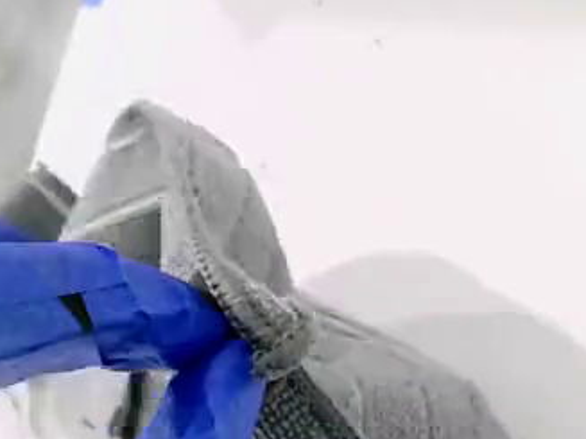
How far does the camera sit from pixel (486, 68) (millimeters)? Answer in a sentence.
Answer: The depth of pixel (486, 68) is 298 mm.
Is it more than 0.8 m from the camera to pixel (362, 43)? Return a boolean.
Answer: false
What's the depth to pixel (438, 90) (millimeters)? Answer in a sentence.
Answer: The depth of pixel (438, 90) is 310 mm.
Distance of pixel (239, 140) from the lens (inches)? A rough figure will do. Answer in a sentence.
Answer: The distance from the camera to pixel (239, 140) is 15 in.
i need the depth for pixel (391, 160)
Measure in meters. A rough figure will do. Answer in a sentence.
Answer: Looking through the camera, pixel (391, 160) is about 0.32 m away.
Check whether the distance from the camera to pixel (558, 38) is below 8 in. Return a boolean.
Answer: false
